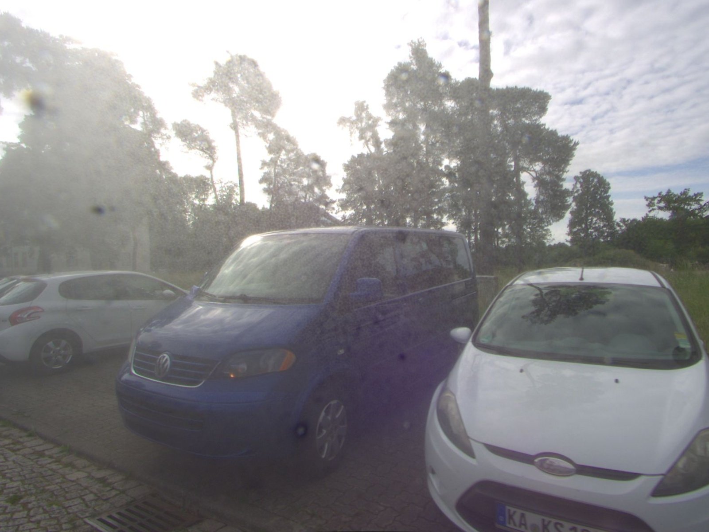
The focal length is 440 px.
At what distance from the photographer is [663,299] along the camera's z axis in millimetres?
3586

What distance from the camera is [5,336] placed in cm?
631

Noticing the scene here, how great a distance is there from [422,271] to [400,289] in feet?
1.99

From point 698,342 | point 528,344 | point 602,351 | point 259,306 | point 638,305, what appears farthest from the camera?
point 602,351

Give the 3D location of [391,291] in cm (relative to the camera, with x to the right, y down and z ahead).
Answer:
(35, 23, 412)

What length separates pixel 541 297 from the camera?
13.4 ft

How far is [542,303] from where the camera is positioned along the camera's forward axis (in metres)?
4.84

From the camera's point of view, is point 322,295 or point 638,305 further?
point 638,305

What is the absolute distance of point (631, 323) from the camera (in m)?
3.73

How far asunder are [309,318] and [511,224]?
51.7 meters

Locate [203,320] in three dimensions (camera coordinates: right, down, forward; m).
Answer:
(-1.14, 0.40, 3.32)

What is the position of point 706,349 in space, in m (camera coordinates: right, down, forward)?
(2.07, 0.47, 2.50)

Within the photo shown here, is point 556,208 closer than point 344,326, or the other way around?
point 344,326

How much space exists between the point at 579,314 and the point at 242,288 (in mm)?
3519

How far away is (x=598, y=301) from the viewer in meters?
3.21

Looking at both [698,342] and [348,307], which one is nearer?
[698,342]

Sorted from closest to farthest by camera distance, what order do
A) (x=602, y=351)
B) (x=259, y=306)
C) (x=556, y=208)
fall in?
(x=259, y=306)
(x=602, y=351)
(x=556, y=208)

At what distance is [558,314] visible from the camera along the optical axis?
409 cm

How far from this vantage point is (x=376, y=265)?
4730 mm

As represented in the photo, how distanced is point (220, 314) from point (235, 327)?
0.29 m

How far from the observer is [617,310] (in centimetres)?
444

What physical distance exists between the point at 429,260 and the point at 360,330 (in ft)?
5.51

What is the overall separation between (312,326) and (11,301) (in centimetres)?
591
